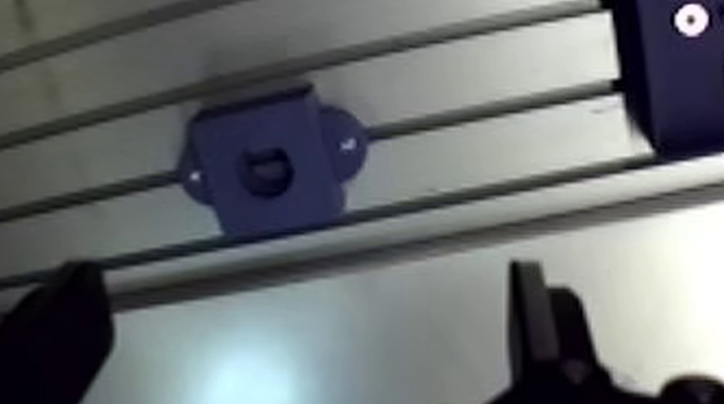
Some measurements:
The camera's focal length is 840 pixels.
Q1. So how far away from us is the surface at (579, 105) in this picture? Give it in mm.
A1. about 471 millimeters

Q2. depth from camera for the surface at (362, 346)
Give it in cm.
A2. about 54.0 centimeters

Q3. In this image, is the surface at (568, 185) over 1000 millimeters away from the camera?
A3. no

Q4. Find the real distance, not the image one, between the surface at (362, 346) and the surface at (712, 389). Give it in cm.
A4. about 43.5 centimeters

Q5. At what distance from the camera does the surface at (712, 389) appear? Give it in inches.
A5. about 4.5 inches

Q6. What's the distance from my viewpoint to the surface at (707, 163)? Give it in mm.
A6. about 475 millimeters

